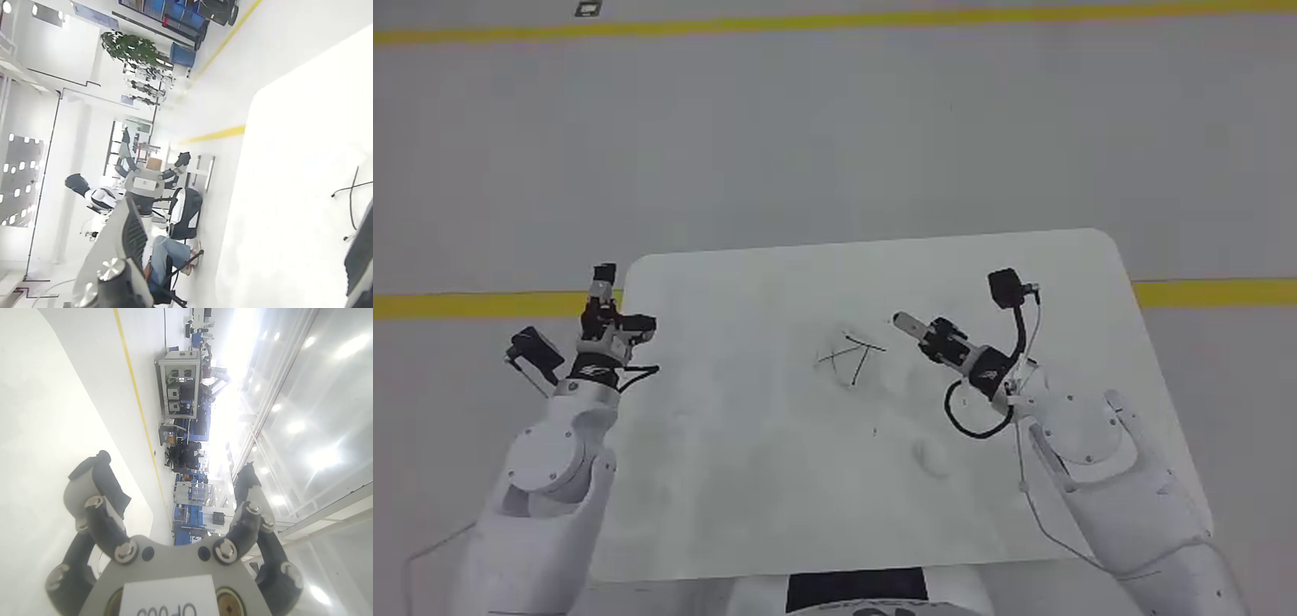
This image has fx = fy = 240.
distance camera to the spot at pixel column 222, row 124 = 3.02 meters
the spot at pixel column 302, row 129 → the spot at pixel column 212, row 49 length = 4.39 meters
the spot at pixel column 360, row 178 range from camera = 0.26 meters
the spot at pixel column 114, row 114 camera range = 7.09 meters
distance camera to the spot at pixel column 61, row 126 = 6.84 meters
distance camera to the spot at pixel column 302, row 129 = 0.42 meters
